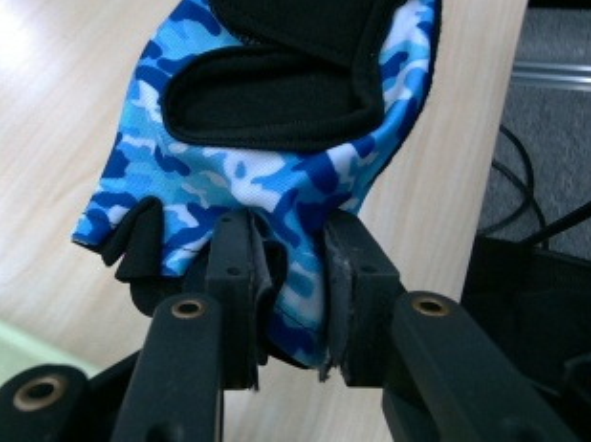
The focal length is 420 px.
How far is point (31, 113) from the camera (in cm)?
35.7
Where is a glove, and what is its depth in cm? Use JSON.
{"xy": [274, 102], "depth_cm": 9.4}
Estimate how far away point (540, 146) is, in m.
0.901
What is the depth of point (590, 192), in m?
0.827
